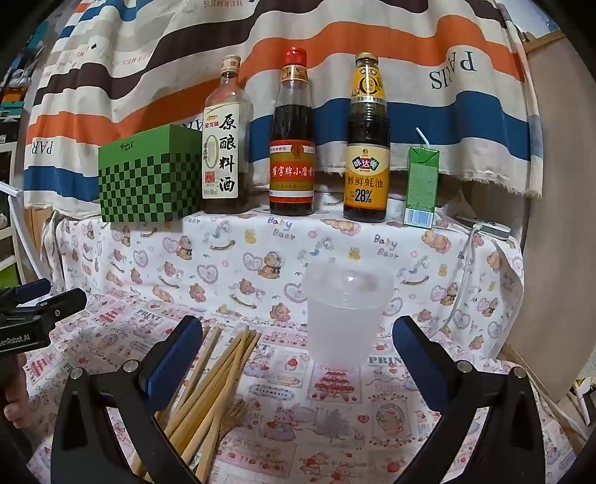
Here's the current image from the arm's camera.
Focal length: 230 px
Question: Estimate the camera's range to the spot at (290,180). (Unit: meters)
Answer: 0.284 meters or so.

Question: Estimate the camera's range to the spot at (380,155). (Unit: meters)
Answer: 0.251 meters or so.

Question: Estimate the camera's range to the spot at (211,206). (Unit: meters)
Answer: 0.311 meters or so.

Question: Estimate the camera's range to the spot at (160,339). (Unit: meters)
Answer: 0.245 meters or so.

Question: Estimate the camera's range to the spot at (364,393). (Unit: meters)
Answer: 0.190 meters or so.

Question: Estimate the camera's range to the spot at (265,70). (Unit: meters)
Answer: 0.261 meters or so.

